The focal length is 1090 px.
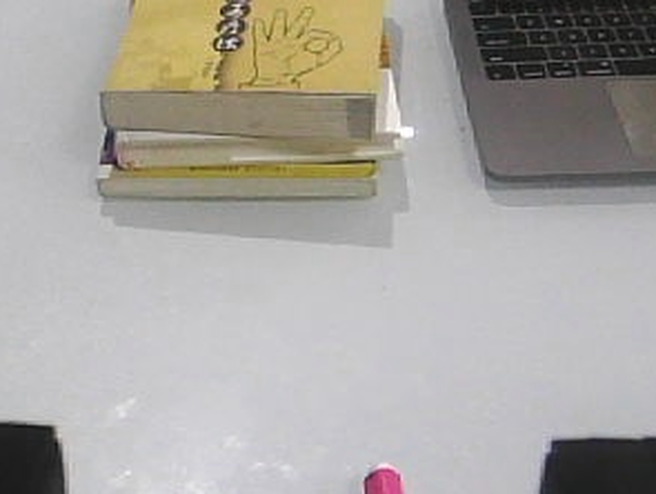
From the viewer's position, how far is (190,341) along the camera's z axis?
1.715 ft

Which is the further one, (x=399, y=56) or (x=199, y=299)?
(x=399, y=56)

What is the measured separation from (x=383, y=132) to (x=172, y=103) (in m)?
0.114

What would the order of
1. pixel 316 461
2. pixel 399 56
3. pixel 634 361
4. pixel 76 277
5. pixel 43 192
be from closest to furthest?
pixel 316 461, pixel 634 361, pixel 76 277, pixel 43 192, pixel 399 56

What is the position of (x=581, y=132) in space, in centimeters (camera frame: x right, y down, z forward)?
(14.6, -6.6, 63.3)

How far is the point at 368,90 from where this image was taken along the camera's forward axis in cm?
55.9

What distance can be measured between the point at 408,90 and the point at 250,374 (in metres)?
0.248

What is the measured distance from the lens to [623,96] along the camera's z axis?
0.658 metres

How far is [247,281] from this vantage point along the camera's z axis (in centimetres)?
55.4

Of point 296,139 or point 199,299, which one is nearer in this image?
point 199,299

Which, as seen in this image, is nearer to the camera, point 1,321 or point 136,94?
point 1,321

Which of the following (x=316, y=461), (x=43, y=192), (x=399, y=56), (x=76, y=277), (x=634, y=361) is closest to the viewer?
(x=316, y=461)

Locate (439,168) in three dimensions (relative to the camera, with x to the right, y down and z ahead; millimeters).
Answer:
(63, -45, 622)

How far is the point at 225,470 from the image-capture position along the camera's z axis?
0.469m

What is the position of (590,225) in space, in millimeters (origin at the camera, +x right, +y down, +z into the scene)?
(140, -11, 587)

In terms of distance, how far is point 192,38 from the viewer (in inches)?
23.67

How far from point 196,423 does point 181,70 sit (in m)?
0.197

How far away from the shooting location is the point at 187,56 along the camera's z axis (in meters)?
0.589

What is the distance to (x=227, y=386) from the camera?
0.504 m

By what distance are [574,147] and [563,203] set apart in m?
0.041

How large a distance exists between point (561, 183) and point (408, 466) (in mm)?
214

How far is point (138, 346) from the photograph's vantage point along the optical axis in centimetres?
52.1

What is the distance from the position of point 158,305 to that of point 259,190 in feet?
0.311
